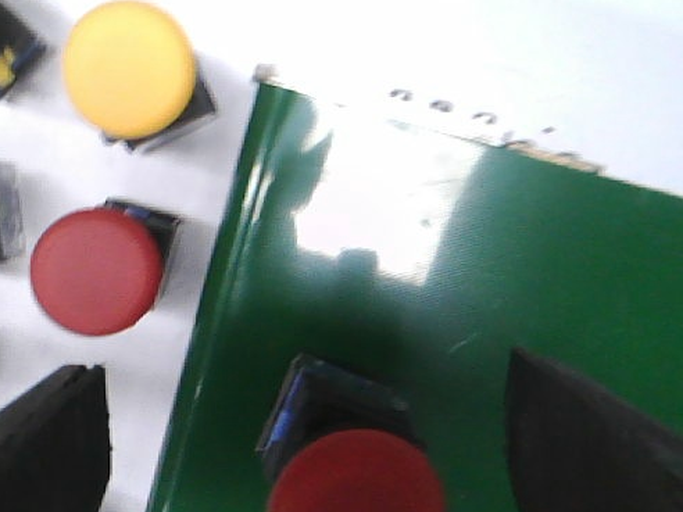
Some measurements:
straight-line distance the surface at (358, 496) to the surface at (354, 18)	188 mm.
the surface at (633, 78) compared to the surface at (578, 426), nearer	The surface at (578, 426).
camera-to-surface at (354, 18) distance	270 mm.
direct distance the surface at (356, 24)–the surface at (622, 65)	110 mm.
